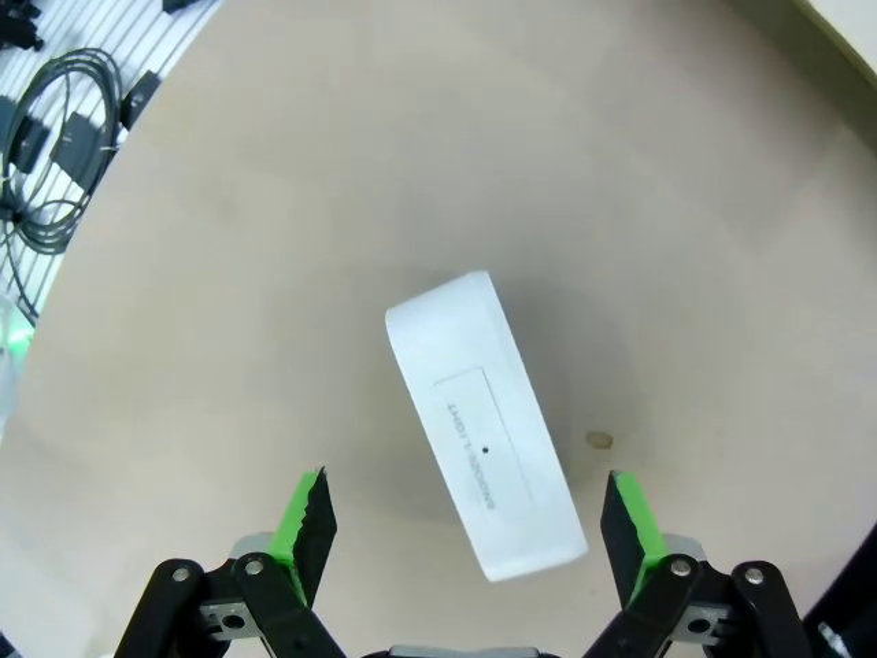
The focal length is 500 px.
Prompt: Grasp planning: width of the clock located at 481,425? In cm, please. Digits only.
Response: 4.7

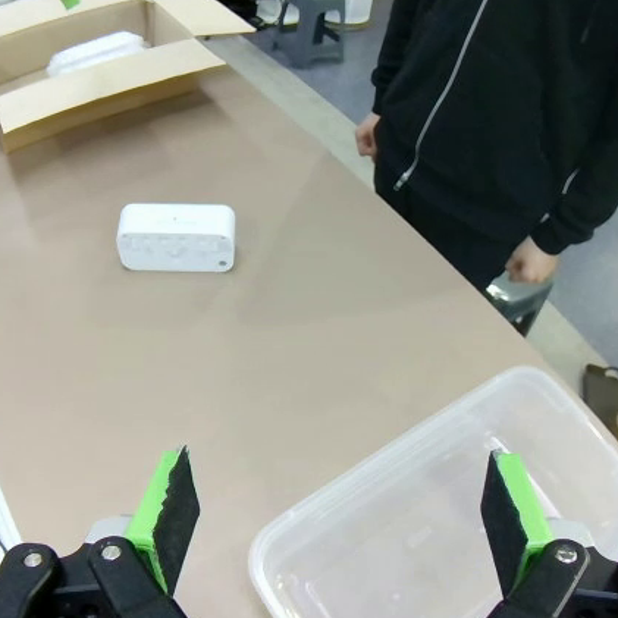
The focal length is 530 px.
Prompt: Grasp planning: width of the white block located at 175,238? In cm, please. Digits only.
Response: 8.2

